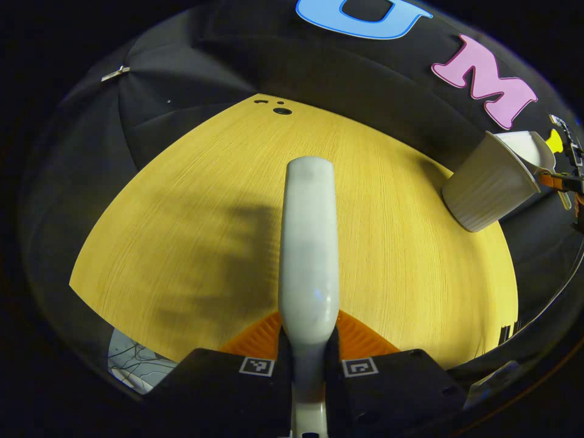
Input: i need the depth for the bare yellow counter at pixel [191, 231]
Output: 235 millimetres
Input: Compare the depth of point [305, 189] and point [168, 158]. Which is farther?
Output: point [168, 158]
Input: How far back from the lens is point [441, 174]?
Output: 487 millimetres
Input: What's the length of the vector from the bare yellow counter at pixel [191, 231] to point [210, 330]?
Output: 143 millimetres
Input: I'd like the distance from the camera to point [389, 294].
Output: 227 millimetres
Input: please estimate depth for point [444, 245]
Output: 303 millimetres
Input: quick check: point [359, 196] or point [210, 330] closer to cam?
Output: point [210, 330]
